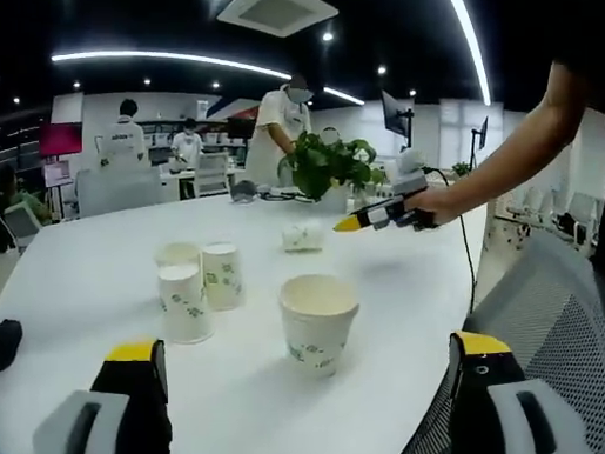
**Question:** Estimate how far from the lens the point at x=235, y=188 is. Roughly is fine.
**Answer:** 107 centimeters.

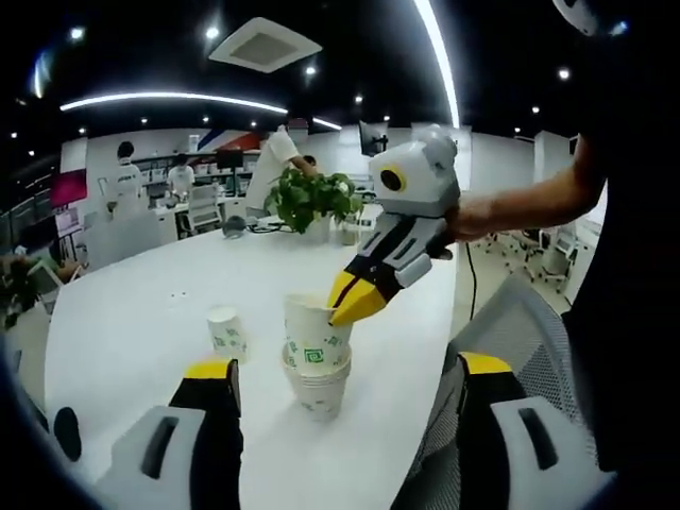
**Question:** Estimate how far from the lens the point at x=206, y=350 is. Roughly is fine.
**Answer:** 31 centimeters.

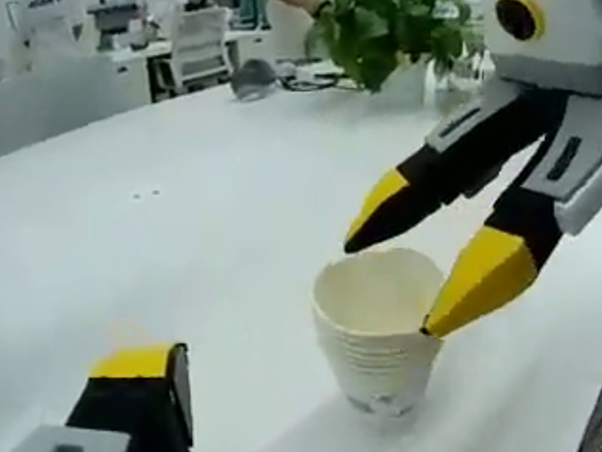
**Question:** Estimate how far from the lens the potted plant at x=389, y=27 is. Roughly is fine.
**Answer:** 71 centimeters.

